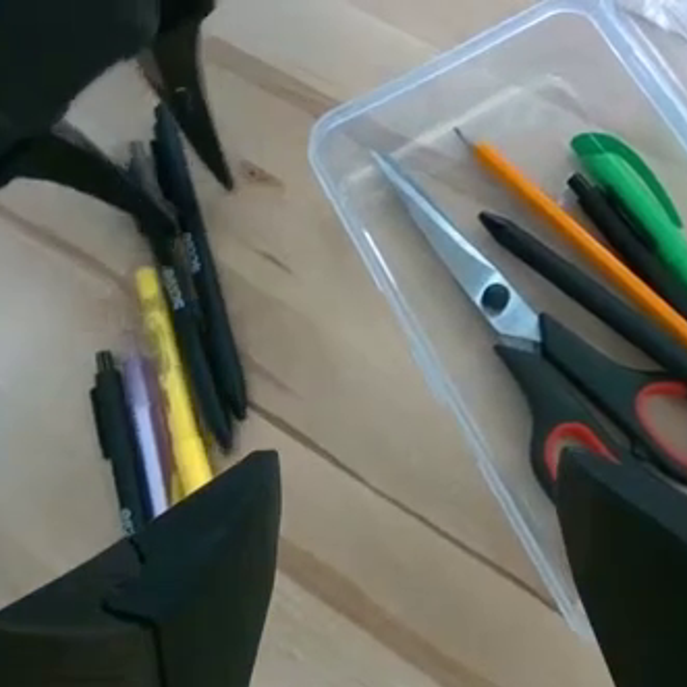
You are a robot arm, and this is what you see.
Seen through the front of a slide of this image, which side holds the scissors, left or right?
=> Right
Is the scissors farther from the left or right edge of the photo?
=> Left
